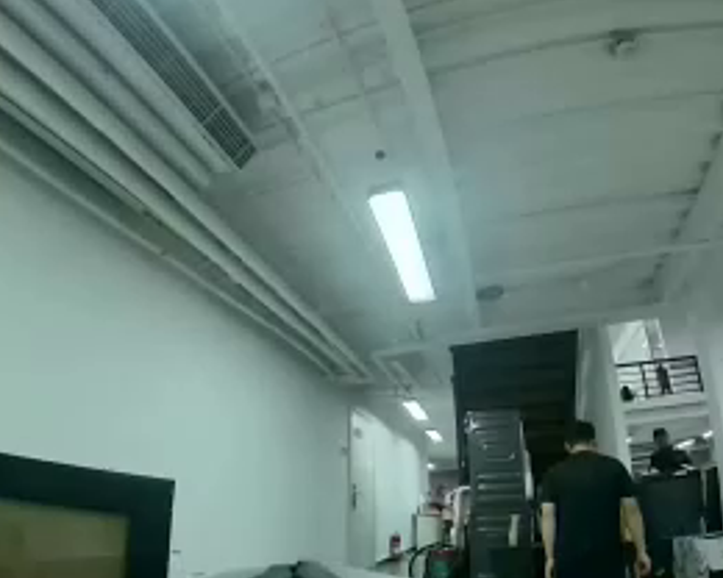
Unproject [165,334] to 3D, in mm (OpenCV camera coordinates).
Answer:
(-1125, 242, 2243)

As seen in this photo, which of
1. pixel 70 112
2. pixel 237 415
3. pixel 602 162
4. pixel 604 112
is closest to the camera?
pixel 70 112

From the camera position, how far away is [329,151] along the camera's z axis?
7.176 feet

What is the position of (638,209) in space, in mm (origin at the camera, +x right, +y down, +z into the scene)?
(1794, -557, 2591)

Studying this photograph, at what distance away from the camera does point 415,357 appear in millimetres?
4451

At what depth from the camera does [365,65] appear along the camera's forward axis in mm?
1769

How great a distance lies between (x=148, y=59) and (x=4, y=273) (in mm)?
1043

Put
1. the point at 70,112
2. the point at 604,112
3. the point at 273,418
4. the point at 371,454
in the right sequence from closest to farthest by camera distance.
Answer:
the point at 70,112
the point at 604,112
the point at 273,418
the point at 371,454

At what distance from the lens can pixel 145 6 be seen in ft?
4.311

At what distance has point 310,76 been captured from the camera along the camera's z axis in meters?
1.799

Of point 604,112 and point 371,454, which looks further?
point 371,454

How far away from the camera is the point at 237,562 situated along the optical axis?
2.287 meters

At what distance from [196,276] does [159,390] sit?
0.723 meters

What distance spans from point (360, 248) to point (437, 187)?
0.869 meters

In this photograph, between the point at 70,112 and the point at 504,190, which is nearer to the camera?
the point at 70,112

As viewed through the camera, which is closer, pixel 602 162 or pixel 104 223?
pixel 104 223

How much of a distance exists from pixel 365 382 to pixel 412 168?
9.468ft

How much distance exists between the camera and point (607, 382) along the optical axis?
3402mm

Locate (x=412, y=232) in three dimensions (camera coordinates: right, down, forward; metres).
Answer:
(0.270, -0.301, 2.249)

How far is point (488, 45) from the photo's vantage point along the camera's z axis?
5.576 ft

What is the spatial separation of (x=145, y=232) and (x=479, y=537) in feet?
11.029

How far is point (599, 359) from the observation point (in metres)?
3.634

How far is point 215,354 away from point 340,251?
1121 millimetres
